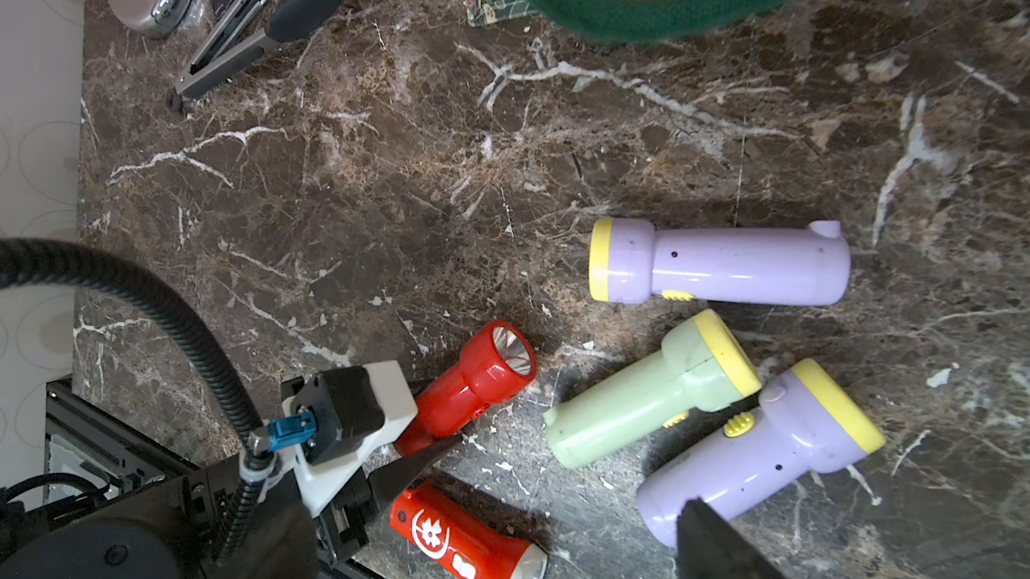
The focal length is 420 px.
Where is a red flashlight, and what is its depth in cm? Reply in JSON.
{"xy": [495, 367], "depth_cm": 25.9}
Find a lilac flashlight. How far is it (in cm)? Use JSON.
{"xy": [748, 266], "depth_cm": 21.0}
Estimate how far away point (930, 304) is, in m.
0.209
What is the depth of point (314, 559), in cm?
9.5
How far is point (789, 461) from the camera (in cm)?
20.3
